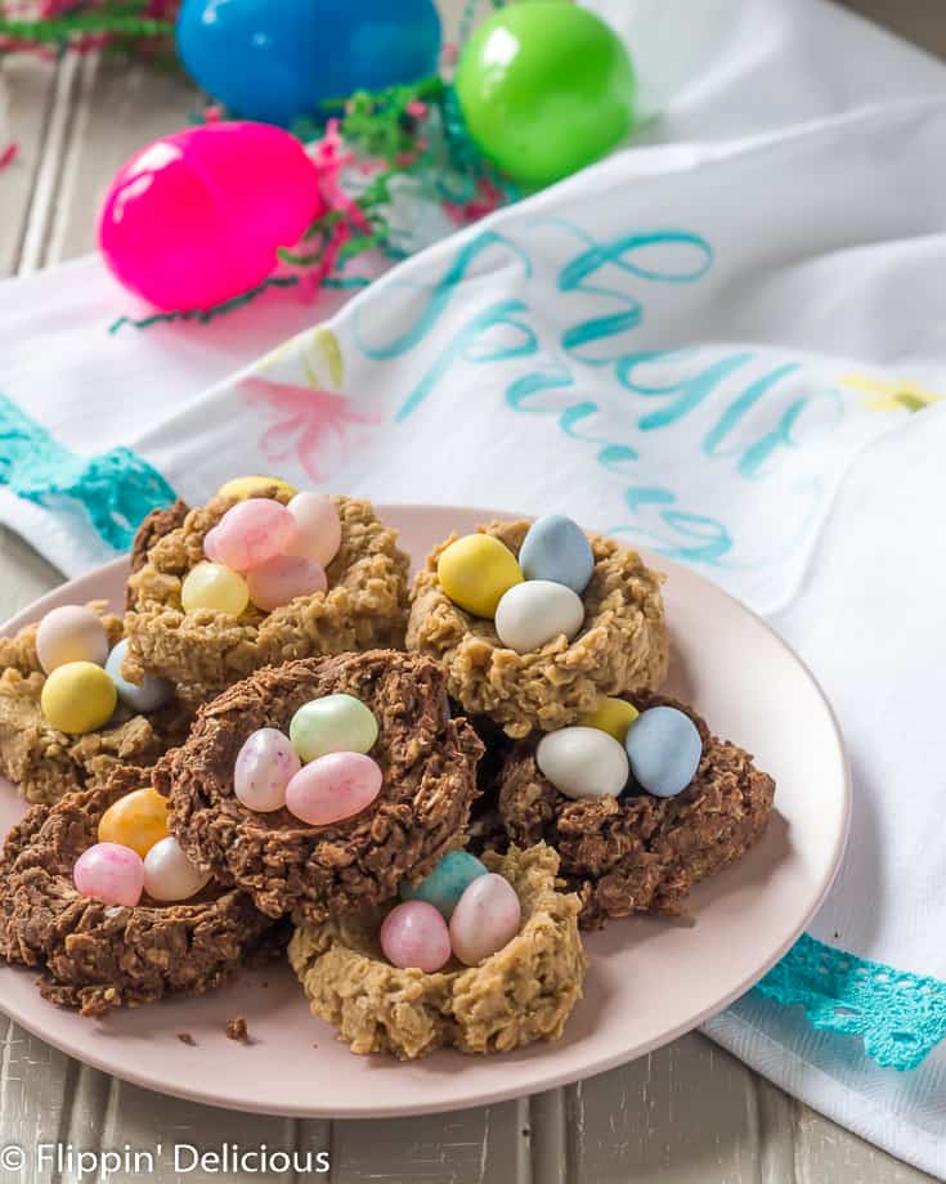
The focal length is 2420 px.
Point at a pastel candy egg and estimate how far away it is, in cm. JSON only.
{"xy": [333, 788], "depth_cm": 50.6}
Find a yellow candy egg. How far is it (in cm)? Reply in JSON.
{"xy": [478, 573], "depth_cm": 55.4}
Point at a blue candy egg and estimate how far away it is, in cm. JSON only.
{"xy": [663, 750], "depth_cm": 53.7}
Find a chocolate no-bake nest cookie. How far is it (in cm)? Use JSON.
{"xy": [354, 841], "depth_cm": 50.5}
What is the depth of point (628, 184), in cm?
76.8
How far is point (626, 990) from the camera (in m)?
0.518
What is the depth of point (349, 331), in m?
0.743
